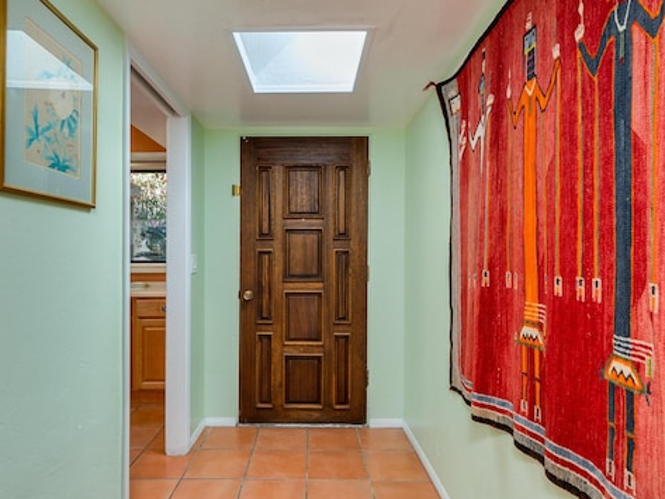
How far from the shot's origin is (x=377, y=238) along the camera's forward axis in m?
3.39

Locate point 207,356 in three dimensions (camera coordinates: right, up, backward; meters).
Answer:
(-0.96, -0.82, -3.32)

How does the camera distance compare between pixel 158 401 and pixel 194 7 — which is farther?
pixel 158 401

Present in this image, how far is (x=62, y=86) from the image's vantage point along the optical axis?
1368 mm

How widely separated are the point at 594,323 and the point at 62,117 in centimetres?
161

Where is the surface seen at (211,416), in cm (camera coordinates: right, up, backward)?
(-93, -128, -333)

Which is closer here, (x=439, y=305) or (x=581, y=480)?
(x=581, y=480)

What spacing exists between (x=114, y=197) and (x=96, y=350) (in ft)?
2.04

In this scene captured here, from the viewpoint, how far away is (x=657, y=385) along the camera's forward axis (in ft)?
2.80

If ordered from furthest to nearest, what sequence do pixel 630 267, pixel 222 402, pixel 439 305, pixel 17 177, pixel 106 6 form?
pixel 222 402 > pixel 439 305 > pixel 106 6 > pixel 17 177 > pixel 630 267

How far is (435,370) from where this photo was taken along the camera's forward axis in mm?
2556

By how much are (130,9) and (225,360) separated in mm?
2437

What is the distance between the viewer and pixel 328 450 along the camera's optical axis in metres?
2.95

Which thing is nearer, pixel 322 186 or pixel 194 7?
pixel 194 7

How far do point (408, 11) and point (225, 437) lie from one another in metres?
2.85

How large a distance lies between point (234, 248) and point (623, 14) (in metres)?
2.78

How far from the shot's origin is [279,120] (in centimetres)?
313

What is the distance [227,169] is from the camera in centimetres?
332

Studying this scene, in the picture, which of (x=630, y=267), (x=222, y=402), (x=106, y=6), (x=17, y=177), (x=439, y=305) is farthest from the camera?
(x=222, y=402)

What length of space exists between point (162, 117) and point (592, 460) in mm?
2970

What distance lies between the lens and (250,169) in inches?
131

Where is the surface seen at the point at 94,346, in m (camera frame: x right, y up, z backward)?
(-0.90, -0.37, -1.61)

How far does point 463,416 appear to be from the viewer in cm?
206
